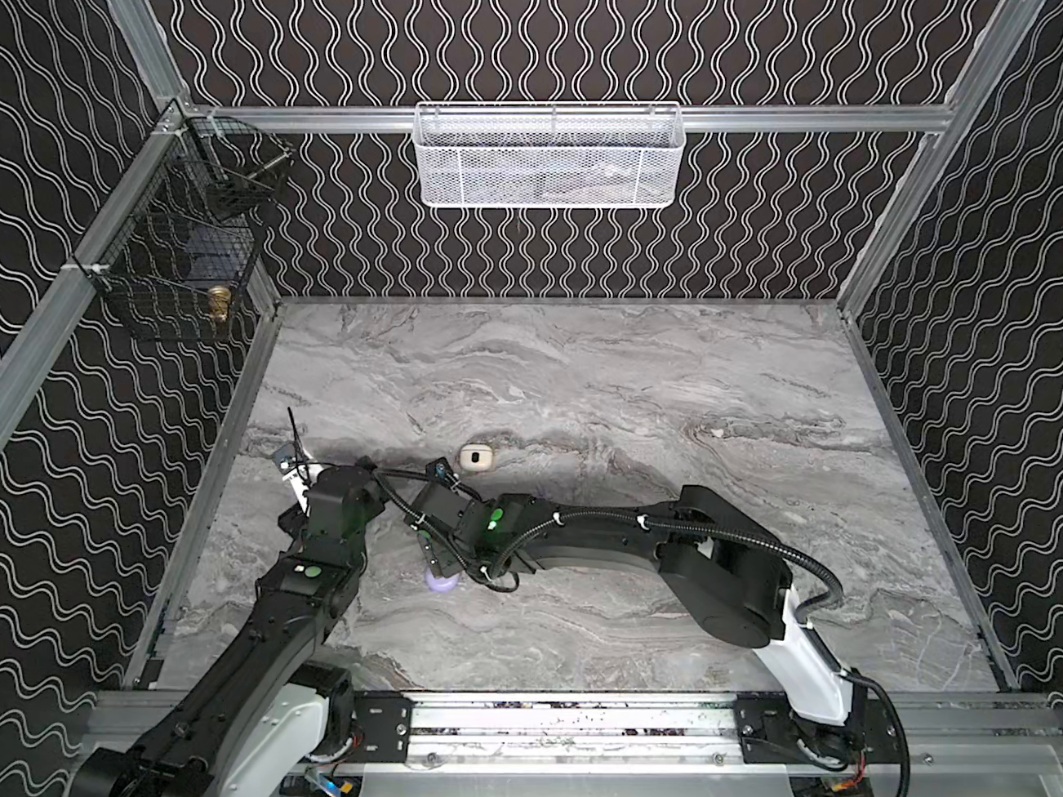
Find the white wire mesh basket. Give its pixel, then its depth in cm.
(598, 162), 96.7 cm
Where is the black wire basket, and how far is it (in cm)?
(176, 247), 95.2 cm
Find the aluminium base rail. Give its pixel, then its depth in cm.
(444, 732), 77.3 cm
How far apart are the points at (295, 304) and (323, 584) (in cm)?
77.3
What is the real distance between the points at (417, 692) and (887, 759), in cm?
58.1
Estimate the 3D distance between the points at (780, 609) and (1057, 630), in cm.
49.6
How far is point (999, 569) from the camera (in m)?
0.871
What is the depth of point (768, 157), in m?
1.029
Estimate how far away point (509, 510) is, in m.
0.675
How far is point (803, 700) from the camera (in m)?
0.633
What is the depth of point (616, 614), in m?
0.857
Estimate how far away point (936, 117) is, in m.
0.941
